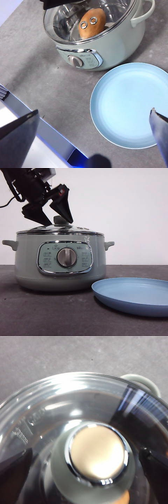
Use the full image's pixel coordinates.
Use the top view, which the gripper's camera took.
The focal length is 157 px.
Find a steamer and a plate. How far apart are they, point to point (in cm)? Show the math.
Steamer: pixel (116, 42), depth ≈ 34.4 cm
Plate: pixel (136, 104), depth ≈ 36.5 cm
Offset in the image plane ≈ 14.8 cm
Depth offset = 36.5 - 34.4 = 2.1 cm
Total distance = sqrt(offset in the image plane^2 + depth offset^2) = sqrt(14.8^2 + 2.1^2) = 14.9 cm
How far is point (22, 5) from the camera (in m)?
0.775
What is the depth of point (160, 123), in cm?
11.4
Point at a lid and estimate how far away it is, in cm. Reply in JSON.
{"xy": [61, 21], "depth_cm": 44.5}
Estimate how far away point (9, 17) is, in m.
0.770
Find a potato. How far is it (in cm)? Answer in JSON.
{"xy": [90, 22], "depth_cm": 38.4}
